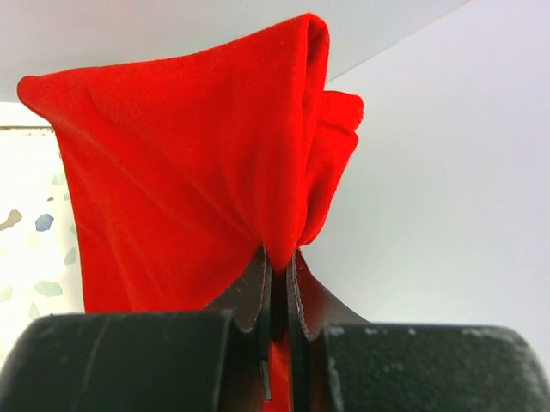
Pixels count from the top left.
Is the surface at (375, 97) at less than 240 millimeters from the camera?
no

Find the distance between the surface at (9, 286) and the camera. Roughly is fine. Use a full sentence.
The surface at (9, 286) appears at a camera distance of 263 millimeters.

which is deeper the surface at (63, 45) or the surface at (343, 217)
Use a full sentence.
Of the surface at (63, 45) and the surface at (343, 217), the more distant from the viewpoint is the surface at (343, 217).

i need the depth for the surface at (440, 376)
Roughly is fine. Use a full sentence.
As far as I can tell, the surface at (440, 376) is 30 millimeters from the camera.

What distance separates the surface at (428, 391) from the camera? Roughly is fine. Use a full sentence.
The surface at (428, 391) has a depth from the camera of 29 millimeters.

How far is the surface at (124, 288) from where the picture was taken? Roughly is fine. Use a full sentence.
From the lens, the surface at (124, 288) is about 192 millimeters away.

